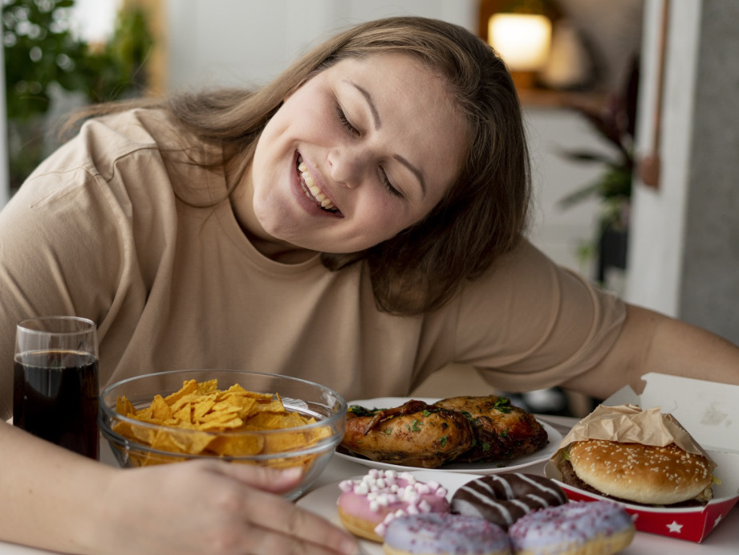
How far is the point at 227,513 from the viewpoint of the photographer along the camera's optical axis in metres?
0.80

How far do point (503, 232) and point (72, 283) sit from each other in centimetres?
72

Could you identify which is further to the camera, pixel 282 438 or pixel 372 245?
pixel 372 245

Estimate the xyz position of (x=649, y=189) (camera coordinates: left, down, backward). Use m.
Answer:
(-1.00, -0.32, -3.27)

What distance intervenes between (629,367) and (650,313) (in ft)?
0.35

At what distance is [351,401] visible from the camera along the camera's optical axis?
4.40ft

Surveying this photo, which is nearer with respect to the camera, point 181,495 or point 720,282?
point 181,495

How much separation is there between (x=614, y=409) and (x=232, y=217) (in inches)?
25.0

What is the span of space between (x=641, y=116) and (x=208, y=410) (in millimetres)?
3058

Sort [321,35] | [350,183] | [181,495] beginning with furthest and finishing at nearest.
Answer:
1. [321,35]
2. [350,183]
3. [181,495]

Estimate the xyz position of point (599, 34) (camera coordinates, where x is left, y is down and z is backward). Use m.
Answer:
(-1.72, -1.82, -6.78)

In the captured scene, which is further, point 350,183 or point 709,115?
point 709,115

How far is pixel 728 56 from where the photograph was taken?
8.35 ft

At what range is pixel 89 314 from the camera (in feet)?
4.04

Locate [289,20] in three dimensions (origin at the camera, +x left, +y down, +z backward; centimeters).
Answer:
(48, -152, -528)

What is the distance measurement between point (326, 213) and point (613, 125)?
2.88 m

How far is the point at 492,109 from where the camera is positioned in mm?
1380

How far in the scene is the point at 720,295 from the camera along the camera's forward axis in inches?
105

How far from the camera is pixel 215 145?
145cm

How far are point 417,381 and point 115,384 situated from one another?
72cm

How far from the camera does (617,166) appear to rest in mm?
3881

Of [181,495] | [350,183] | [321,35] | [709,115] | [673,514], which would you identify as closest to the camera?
[181,495]

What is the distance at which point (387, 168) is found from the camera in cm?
124
